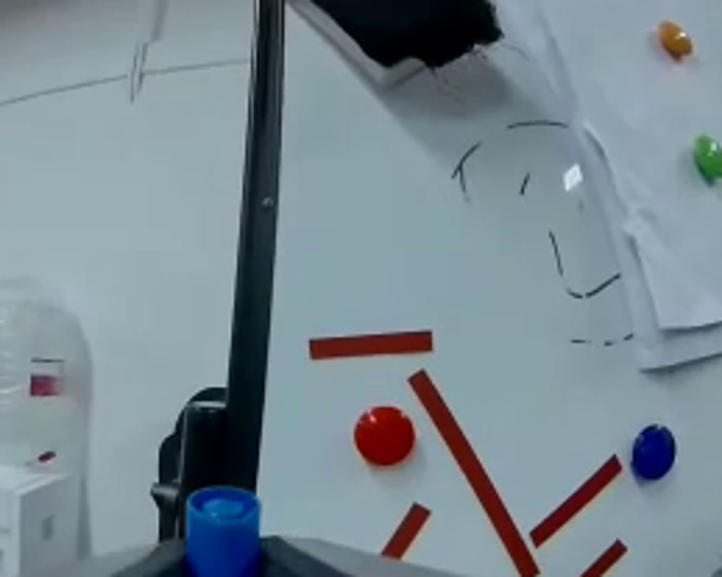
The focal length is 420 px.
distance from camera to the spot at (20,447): 77.1cm
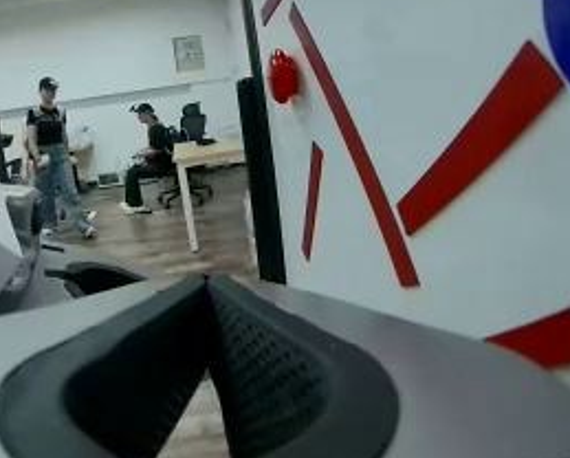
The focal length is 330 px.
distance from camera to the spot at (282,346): 8.3cm
